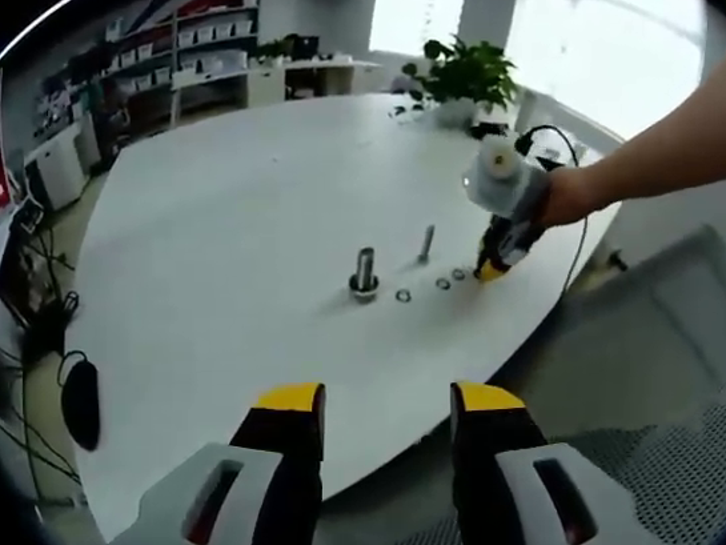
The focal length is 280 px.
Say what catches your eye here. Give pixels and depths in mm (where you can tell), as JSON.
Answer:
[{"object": "black cable", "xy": [582, 243]}, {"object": "grey mesh chair", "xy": [658, 455]}, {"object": "potted plant", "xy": [469, 73], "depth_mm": 718}, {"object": "thin stud", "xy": [425, 243], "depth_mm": 365}]

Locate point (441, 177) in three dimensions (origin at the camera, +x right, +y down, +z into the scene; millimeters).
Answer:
(171, -207, 578)

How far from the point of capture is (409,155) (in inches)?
25.72

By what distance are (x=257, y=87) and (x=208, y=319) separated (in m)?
2.86

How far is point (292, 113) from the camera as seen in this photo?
0.87m

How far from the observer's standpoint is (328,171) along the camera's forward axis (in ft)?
1.82

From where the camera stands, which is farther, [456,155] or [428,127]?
[428,127]

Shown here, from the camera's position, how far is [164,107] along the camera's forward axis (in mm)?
3271

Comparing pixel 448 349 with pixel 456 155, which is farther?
pixel 456 155

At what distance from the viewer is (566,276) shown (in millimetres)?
390

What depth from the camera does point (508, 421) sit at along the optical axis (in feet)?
0.24

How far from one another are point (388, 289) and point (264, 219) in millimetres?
233

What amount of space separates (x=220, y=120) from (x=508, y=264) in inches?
40.56

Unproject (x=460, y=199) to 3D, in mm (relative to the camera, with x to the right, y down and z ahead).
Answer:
(192, -145, 523)

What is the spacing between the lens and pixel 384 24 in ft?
9.33

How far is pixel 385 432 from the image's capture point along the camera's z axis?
0.758 ft

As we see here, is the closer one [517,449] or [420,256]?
[517,449]

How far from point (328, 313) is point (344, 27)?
5.17 meters
